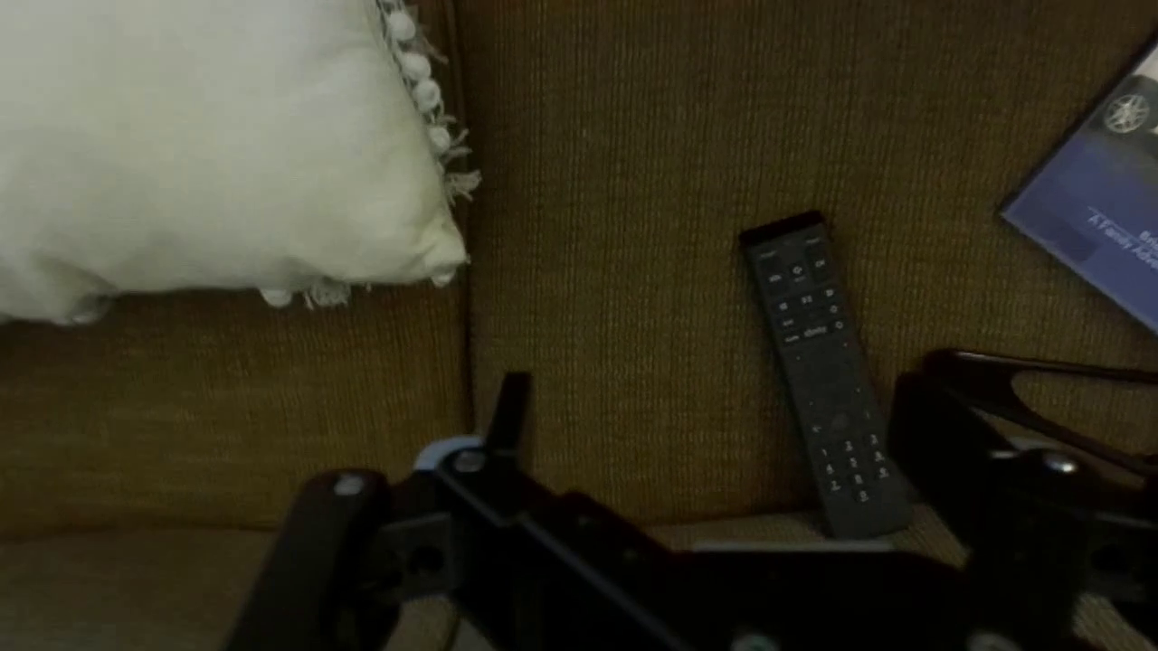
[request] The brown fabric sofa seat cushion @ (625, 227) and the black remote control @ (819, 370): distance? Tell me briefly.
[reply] 13.3 cm
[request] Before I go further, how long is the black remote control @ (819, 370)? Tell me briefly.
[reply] 17.9 cm or so.
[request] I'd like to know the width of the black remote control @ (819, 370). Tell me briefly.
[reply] Around 4.5 cm, I'd say.
